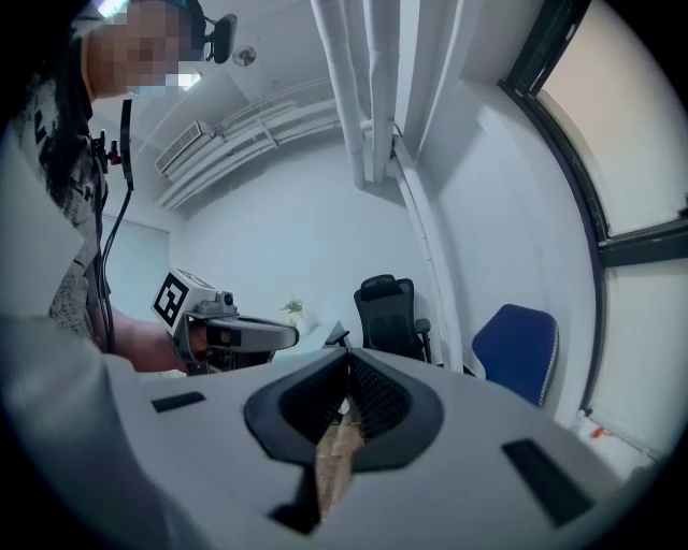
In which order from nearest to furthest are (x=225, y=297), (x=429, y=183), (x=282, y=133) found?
(x=225, y=297)
(x=429, y=183)
(x=282, y=133)

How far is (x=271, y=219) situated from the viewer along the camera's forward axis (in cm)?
170.1

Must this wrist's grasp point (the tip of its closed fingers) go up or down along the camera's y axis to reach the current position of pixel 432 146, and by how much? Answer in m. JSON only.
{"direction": "up", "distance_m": 0.929}

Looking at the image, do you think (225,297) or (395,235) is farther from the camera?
(395,235)

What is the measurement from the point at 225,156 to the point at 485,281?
9.350ft

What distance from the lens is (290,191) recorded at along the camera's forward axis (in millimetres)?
1691

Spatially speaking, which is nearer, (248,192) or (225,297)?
(225,297)

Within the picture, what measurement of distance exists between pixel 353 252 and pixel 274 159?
1.65 m

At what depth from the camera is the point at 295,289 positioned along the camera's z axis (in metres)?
1.61

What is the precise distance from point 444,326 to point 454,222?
0.72 m

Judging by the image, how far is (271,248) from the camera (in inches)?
65.97

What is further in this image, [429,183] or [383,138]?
[429,183]

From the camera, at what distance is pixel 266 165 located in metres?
1.78

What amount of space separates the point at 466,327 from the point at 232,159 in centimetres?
295.0

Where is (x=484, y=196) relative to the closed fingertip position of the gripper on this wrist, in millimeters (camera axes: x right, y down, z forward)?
(693, -430, 516)

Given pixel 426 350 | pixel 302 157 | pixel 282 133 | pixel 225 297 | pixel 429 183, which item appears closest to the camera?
pixel 225 297

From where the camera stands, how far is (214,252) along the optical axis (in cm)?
179.8

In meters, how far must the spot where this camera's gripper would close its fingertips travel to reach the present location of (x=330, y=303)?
1.47

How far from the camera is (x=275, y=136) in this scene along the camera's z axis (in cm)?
139.6

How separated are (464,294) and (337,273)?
43.81 inches

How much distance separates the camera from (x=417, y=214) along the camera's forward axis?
110.9 centimetres

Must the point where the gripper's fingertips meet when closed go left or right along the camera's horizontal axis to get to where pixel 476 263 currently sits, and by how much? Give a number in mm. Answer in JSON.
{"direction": "right", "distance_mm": 806}

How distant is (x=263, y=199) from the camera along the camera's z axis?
5.695ft

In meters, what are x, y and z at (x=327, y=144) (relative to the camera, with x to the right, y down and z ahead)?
(-0.243, -1.560, 1.683)

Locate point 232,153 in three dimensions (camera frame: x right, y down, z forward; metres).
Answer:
(-1.403, -1.454, 1.474)

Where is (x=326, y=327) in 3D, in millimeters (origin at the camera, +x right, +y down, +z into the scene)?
(-180, 482, 1346)

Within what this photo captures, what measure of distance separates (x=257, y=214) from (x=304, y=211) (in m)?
0.62
